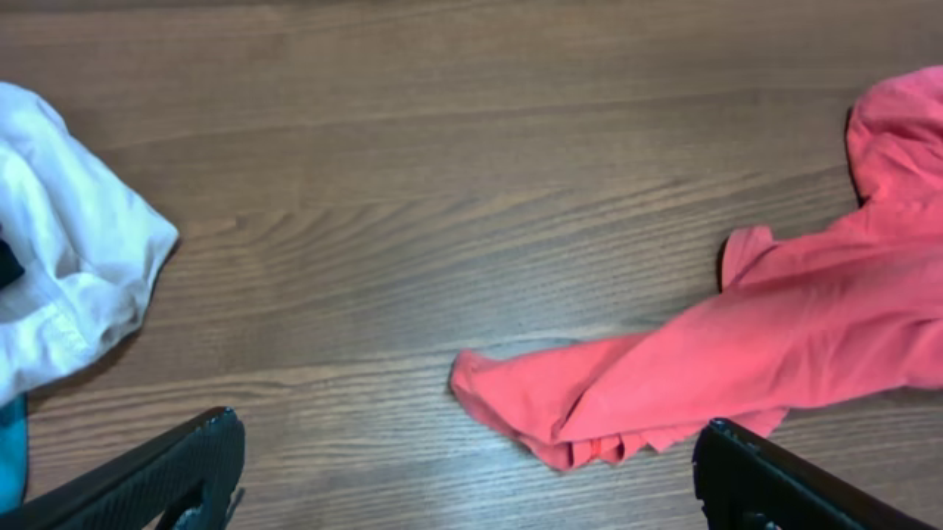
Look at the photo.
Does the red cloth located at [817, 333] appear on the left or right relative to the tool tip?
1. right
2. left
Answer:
1. right
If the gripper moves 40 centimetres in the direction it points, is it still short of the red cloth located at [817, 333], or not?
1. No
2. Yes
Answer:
1. No
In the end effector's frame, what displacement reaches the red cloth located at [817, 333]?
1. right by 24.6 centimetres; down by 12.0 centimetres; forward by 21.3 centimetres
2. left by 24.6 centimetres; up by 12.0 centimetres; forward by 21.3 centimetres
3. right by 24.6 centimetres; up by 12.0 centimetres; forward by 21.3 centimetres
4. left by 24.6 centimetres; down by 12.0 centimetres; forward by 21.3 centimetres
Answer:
1. right by 24.6 centimetres; down by 12.0 centimetres; forward by 21.3 centimetres
